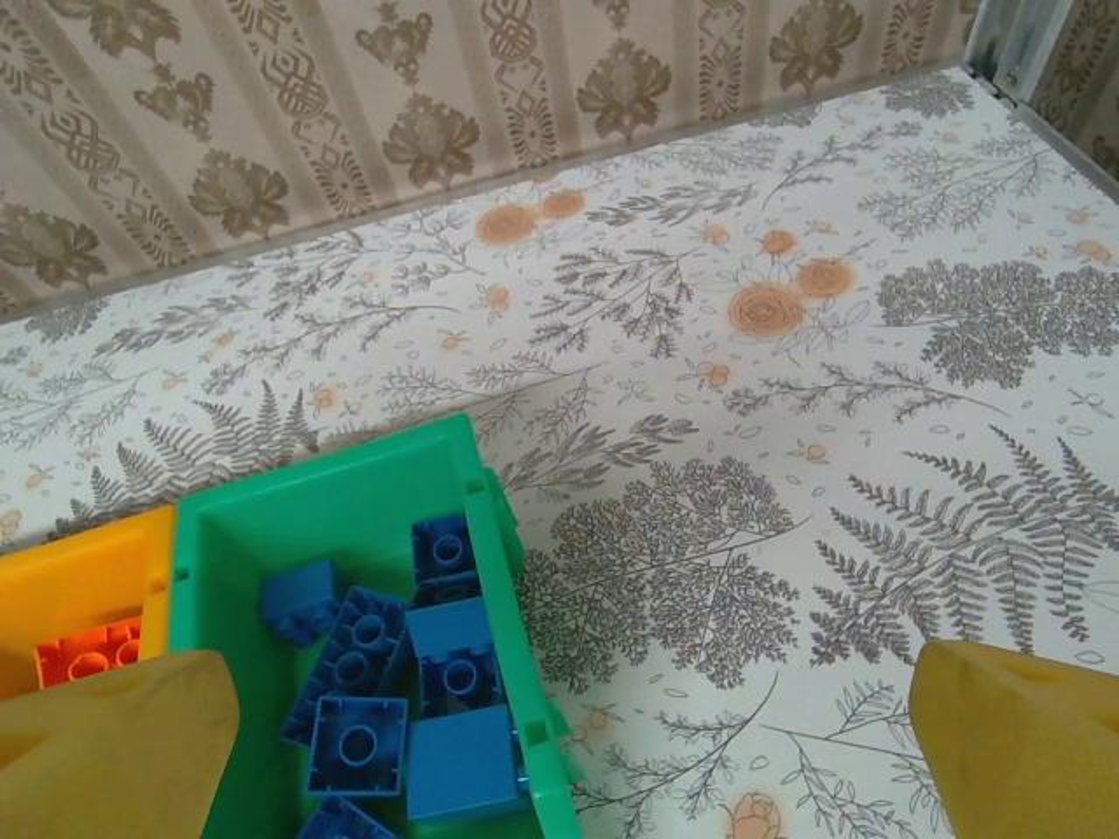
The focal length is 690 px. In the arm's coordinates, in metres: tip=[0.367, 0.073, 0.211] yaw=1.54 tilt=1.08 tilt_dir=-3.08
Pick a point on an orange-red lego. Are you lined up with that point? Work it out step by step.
Orange-red lego: at (88, 656)
Where the gripper would land, going straight down: (658, 827)
Gap right in the picture ~ -0.224 m
Gap up in the picture ~ 0.062 m
Picture right, in the arm's axes = (cos(yaw), sin(yaw)) = (cos(1.54), sin(1.54)) = (0.031, 1.000)
Picture up, in the arm's axes = (-sin(yaw), cos(yaw)) = (-1.000, 0.031)
Move = gap right * picture right + gap up * picture up = -0.224 * (0.031, 1.000) + 0.062 * (-1.000, 0.031) = (-0.069, -0.222) m
Target = tip + move = (0.367, 0.073) + (-0.069, -0.222) = (0.298, -0.149) m
Length of the move = sqrt((-0.069)**2 + (-0.222)**2) = 0.232 m
Lined up (within 0.02 m)? 0.232 >= 0.02, so no
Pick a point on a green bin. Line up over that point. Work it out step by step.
Green bin: at (509, 612)
Where the gripper would land, going straight down: (658, 827)
Gap right in the picture ~ -0.039 m
Gap up in the picture ~ 0.056 m
Picture right, in the arm's axes = (cos(yaw), sin(yaw)) = (cos(1.54), sin(1.54)) = (0.031, 1.000)
Picture up, in the arm's axes = (-sin(yaw), cos(yaw)) = (-1.000, 0.031)
Move = gap right * picture right + gap up * picture up = -0.039 * (0.031, 1.000) + 0.056 * (-1.000, 0.031) = (-0.057, -0.037) m
Target = tip + move = (0.367, 0.073) + (-0.057, -0.037) = (0.310, 0.036) m
Length of the move = sqrt((-0.057)**2 + (-0.037)**2) = 0.068 m
Lined up before moving (within 0.02 m)? 0.068 >= 0.02, so no
